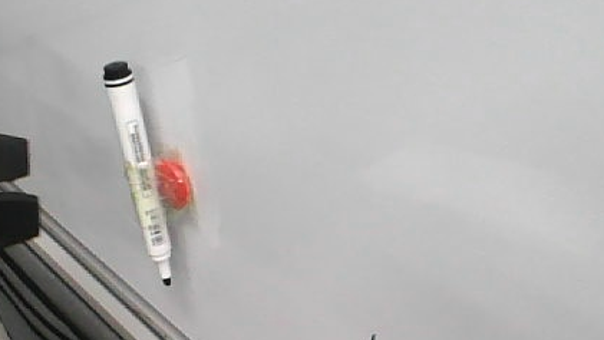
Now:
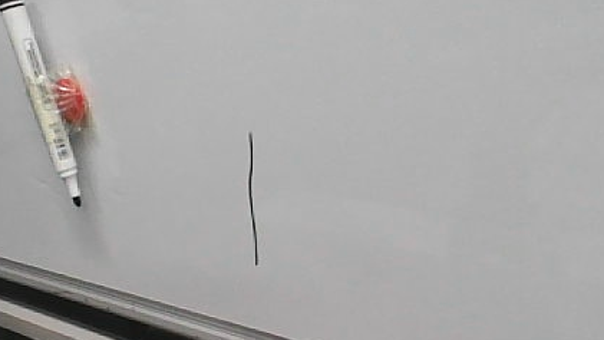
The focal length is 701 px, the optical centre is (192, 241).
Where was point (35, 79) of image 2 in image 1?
[136, 164]
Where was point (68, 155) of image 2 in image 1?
[163, 241]
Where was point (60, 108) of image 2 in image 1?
[161, 195]
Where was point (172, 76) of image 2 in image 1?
[295, 228]
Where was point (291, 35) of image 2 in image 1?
[453, 284]
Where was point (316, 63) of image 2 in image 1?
[475, 327]
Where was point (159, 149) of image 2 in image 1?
[266, 276]
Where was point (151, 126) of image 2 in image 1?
[260, 252]
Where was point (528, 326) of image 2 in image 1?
out of view
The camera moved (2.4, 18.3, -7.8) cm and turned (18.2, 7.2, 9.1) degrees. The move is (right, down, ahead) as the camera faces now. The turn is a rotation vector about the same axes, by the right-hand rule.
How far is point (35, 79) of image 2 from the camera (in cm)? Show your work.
Same point in image 1: (136, 164)
Lens distortion: small
Corrected for the turn = (136, 164) rotated by (-18.2, -7.2, -9.1) degrees = (50, 407)
Disparity in y = 407 − 79 = 328 px
Pixels from centre = 407 − 241 = 166 px
Depth = (focal length × move down − pixels from centre × move ahead) ÷ disparity = (701 × 18.3 − 166 × (-7.8)) ÷ 328 = (12828.3 − (-1294.8)) ÷ 328 = 14123.1 ÷ 328 = 43.1 cm
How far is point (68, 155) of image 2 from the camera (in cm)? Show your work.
Same point in image 1: (163, 241)
Lens distortion: small
Corrected for the turn = (163, 241) rotated by (-18.2, -7.2, -9.1) degrees = (88, 485)
Disparity in y = 485 − 155 = 330 px
Pixels from centre = 485 − 241 = 244 px
Depth = (focal length × move down − pixels from centre × move ahead) ÷ disparity = (701 × 18.3 − 244 × (-7.8)) ÷ 330 = (12828.3 − (-1903.2)) ÷ 330 = 14731.5 ÷ 330 = 44.6 cm
